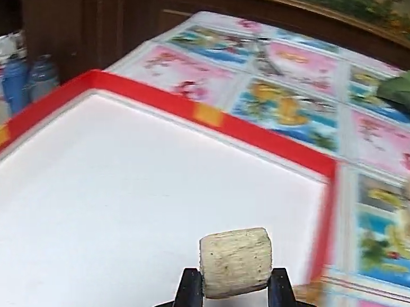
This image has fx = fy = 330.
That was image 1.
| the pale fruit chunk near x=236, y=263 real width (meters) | 0.03 |
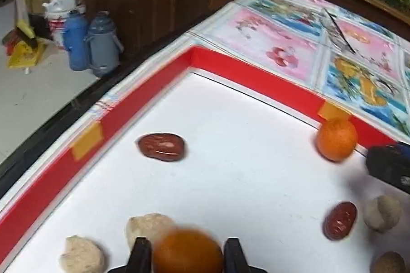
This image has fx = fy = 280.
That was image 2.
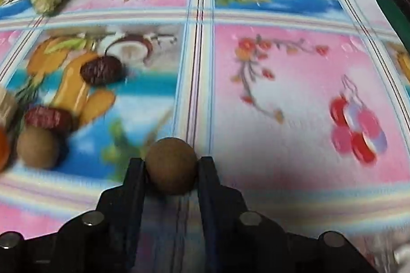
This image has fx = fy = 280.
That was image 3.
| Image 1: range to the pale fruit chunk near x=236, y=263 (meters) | 0.12 |
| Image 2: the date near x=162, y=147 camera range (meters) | 0.16 |
